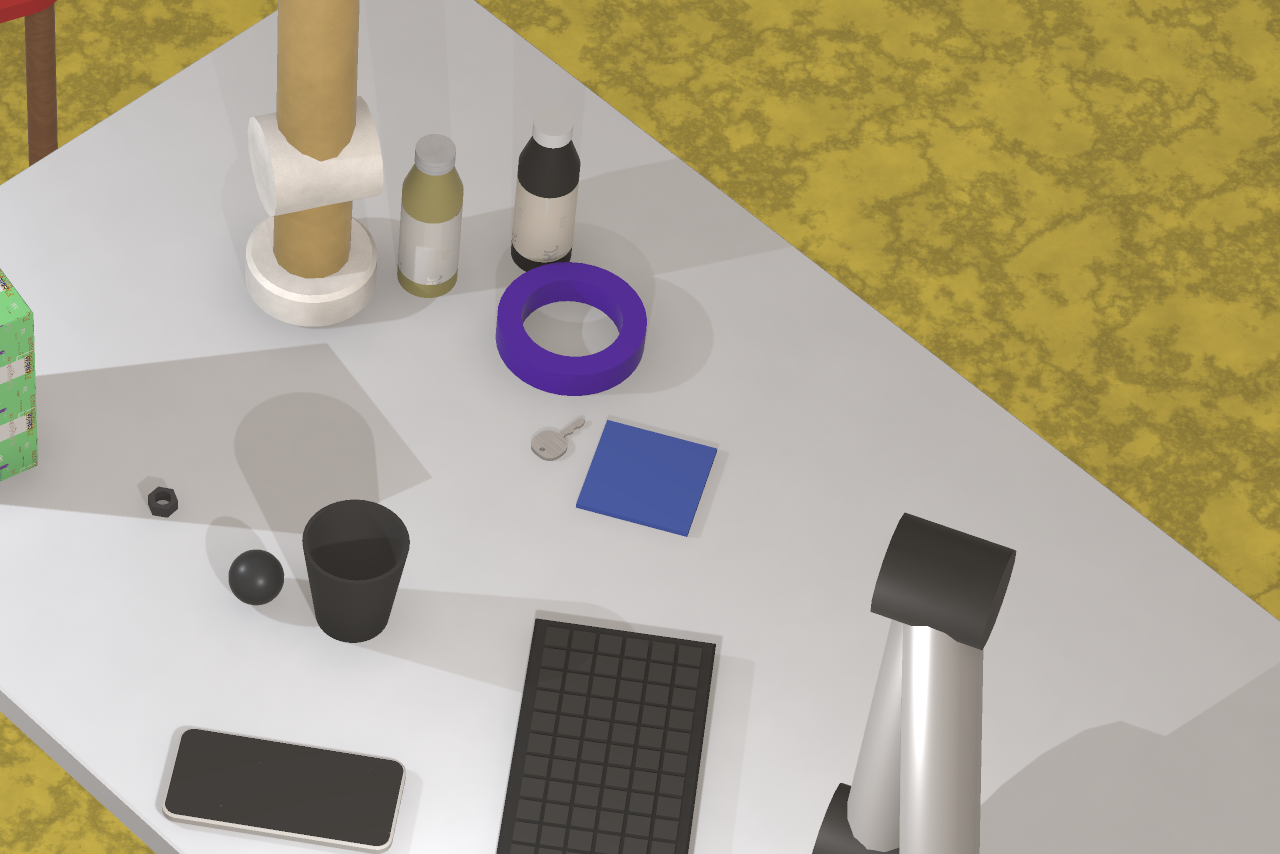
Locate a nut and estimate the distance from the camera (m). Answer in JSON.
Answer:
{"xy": [163, 508], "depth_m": 3.389}

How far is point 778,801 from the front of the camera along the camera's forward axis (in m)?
3.279

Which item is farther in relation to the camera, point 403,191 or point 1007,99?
point 1007,99

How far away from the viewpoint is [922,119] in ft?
16.198

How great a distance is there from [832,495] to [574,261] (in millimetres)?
290

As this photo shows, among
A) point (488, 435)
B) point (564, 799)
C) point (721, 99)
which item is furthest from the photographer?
point (721, 99)

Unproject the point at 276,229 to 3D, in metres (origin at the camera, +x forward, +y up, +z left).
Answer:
(3.495, 0.147, 0.270)

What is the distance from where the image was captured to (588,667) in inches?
130.68

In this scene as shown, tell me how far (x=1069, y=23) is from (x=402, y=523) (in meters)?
1.918

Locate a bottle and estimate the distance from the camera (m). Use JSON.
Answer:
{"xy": [546, 192], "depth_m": 3.505}

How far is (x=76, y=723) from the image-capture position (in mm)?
3274

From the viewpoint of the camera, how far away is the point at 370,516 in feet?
10.895

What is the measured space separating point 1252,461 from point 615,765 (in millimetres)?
1548

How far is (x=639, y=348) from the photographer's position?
350.9cm

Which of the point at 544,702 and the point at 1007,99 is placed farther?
the point at 1007,99

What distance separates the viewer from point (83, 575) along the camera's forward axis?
3.358m

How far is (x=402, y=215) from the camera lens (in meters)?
3.504

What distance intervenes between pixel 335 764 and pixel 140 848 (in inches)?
41.30

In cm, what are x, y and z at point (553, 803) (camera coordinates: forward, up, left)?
(324.5, -26.0, 6.0)
